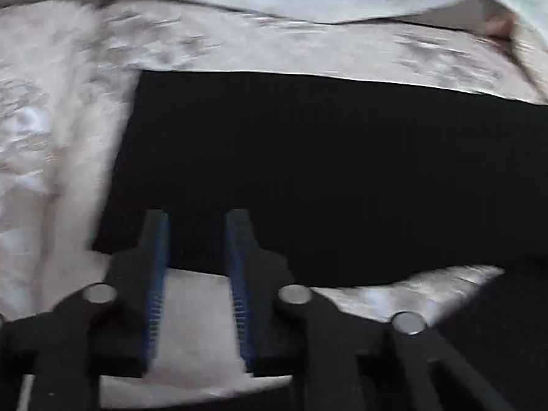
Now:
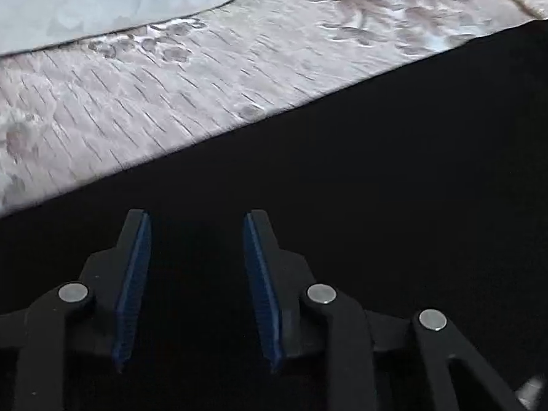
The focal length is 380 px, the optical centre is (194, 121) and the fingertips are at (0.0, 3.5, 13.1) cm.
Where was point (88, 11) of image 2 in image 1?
out of view
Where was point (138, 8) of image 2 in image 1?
[284, 6]
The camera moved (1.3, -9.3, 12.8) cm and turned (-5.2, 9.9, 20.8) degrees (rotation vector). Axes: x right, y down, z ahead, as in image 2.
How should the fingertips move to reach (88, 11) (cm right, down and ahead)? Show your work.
Match in image 1: out of view, so can't triangulate
Depth ≈ 23.3 cm
Right of the camera ≈ -6.9 cm
Down from the camera ≈ -7.2 cm
From the fingertips = (right, down, depth) − fingertips = (-6.9, -7.2, 23.3) − (0.0, 3.5, 13.1) = (-6.9, -10.7, 10.2) cm
Is that point where the fingertips would close? no
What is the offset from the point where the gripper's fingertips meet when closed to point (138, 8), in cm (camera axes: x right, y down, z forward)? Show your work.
Match in image 1: (284, 6)
Lens distortion: too large to triangulate
Depth ≈ 24.3 cm
Right of the camera ≈ -3.7 cm
Down from the camera ≈ -7.5 cm
From the fingertips = (right, down, depth) − fingertips = (-3.7, -7.5, 24.3) − (0.0, 3.5, 13.1) = (-3.7, -11.0, 11.2) cm
Is that point where the fingertips would close? no
